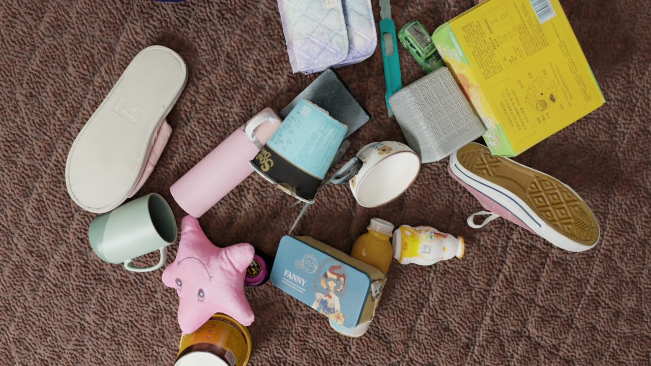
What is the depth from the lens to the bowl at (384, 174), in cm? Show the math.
Edge pixels: (350, 179), (415, 178)
Physical size across the line of sight ≈ 9.9 cm
Size in pixels = √((415 − 350)² + (179 − 178)²) = 65 px
Focal length ≈ 470 px
Distance from the camera = focal length × physical size ÷ size in pixels = 470 × 9.9 ÷ 65 = 71.6 cm
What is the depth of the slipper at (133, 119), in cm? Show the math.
Edge pixels: (162, 45), (86, 210)
Physical size across the line of sight ≈ 27.7 cm
Size in pixels = √((162 − 86)² + (210 − 45)²) = 182 px
Distance from the camera = focal length × physical size ÷ size in pixels = 470 × 27.7 ÷ 182 = 71.5 cm
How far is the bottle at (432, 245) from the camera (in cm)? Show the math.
Edge pixels: (392, 244), (464, 247)
Physical size across the line of sight ≈ 11.5 cm
Size in pixels = √((464 − 392)² + (247 − 244)²) = 72 px
Distance from the camera = focal length × physical size ÷ size in pixels = 470 × 11.5 ÷ 72 = 75.1 cm
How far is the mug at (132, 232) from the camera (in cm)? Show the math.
Edge pixels: (88, 232), (177, 232)
Physical size across the line of sight ≈ 13.7 cm
Size in pixels = 177 − 88 = 89 px
Distance from the camera = focal length × physical size ÷ size in pixels = 470 × 13.7 ÷ 89 = 72.3 cm
